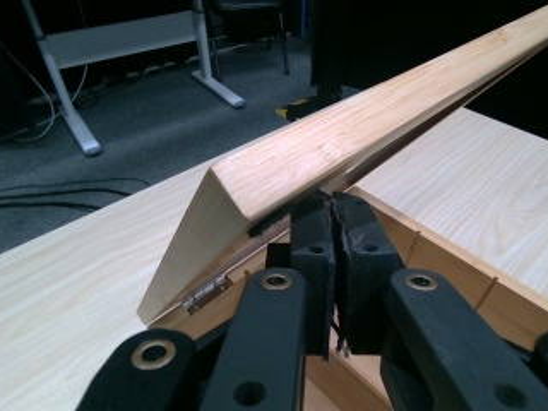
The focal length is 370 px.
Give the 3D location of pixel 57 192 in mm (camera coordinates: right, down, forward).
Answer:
(-822, -49, 1457)

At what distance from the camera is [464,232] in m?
0.427

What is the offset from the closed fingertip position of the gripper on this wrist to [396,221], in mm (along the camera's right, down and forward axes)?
(94, 7, 214)

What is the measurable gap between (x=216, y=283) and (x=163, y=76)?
2.269 meters

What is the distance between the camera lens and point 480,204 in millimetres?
463

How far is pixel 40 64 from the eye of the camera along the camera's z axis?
6.378ft

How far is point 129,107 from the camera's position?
199.2 centimetres

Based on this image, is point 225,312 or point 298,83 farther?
point 298,83

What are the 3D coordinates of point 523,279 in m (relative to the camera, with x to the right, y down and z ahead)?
(0.262, 0.079, 0.374)

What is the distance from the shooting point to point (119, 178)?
1.520m

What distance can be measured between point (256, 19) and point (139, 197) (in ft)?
8.685

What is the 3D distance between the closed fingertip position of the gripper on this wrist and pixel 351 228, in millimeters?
26

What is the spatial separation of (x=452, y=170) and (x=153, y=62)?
226.3 cm

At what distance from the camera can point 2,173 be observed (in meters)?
1.540

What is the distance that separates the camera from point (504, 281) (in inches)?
11.06

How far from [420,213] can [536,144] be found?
293mm

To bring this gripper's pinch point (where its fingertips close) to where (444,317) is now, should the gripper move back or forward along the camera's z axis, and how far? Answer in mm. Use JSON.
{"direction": "back", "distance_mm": 53}

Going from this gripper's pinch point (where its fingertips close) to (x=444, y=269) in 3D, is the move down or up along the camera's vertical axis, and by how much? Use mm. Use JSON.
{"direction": "down", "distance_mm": 48}

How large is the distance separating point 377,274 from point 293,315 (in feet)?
0.076

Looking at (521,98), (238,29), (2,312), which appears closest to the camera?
(2,312)

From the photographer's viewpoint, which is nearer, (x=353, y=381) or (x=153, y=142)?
(x=353, y=381)

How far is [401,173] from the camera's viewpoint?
0.512 metres

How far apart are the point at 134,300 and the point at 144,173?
126.8 centimetres

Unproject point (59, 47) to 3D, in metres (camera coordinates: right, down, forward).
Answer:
(-0.941, -0.696, 1.677)

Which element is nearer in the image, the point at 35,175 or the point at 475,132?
the point at 475,132

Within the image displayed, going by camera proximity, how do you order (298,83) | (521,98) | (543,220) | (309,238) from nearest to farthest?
(309,238)
(543,220)
(521,98)
(298,83)

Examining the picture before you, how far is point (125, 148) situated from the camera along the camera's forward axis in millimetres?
1691
